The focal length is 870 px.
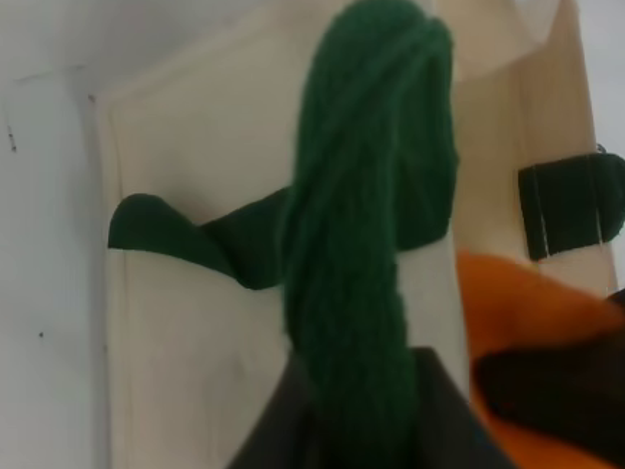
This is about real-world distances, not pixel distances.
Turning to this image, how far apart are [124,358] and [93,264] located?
52 millimetres

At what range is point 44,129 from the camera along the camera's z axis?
0.47 m

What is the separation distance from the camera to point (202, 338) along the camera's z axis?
444mm

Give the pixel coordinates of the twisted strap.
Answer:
[360,224]

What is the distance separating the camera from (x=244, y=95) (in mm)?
442

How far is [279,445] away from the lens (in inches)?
3.72

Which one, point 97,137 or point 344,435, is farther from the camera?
point 97,137

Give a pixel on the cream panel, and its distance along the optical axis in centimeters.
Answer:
[202,283], 44.7 centimeters

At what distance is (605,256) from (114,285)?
0.25 meters

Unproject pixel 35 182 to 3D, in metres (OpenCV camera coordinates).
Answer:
(-0.146, -0.028, 0.469)

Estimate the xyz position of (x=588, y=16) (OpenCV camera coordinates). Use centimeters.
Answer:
(14.9, -11.8, 46.8)

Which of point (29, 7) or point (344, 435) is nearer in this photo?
point (344, 435)

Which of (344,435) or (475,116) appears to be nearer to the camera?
(344,435)

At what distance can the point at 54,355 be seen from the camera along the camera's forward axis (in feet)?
1.50

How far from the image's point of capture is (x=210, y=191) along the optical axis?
444mm

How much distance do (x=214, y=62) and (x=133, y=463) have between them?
20.6 centimetres

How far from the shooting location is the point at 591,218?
1.400 feet

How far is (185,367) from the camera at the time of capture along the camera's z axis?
0.45m

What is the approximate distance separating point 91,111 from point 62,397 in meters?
0.15
